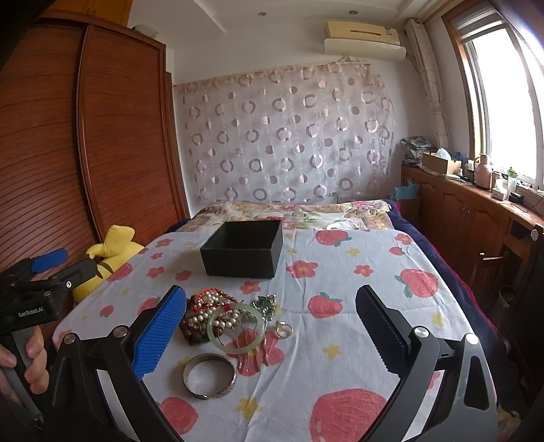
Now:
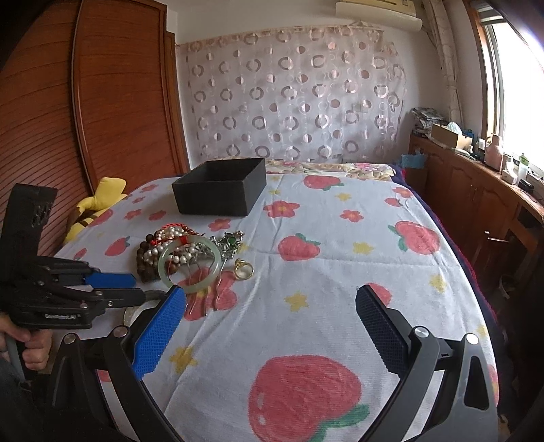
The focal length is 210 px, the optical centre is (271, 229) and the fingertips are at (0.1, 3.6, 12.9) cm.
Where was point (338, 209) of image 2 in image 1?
[351, 265]
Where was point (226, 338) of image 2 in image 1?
[282, 387]
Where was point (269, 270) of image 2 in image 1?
[305, 328]
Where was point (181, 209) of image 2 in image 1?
[209, 271]
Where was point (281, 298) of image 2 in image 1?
[319, 350]
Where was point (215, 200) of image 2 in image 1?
[244, 265]
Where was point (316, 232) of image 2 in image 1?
[336, 289]
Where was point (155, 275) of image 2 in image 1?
[204, 339]
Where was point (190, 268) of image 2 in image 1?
[234, 330]
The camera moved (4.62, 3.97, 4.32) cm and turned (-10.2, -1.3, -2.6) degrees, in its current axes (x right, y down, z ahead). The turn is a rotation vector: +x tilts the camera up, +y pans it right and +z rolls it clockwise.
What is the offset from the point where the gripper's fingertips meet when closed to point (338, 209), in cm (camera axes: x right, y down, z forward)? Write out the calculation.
Same point in image 1: (351, 265)
Lens distortion: too large to triangulate
Depth: about 31.9 cm
Right of the camera: about 10.6 cm
Down from the camera: about -3.2 cm
From the fingertips = (right, down, depth) - fingertips = (10.6, -3.2, 31.9) - (0.1, 3.6, 12.9) = (10.5, -6.8, 19.0) cm
Between the fingers? no
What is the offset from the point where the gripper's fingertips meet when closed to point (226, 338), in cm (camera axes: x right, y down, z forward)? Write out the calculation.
Same point in image 1: (282, 387)
Lens distortion: too large to triangulate
Depth: about 15.4 cm
Right of the camera: about -3.7 cm
Down from the camera: about 9.0 cm
From the fingertips = (right, down, depth) - fingertips = (-3.7, 9.0, 15.4) - (0.1, 3.6, 12.9) = (-3.8, 5.4, 2.5) cm
Between the fingers? no
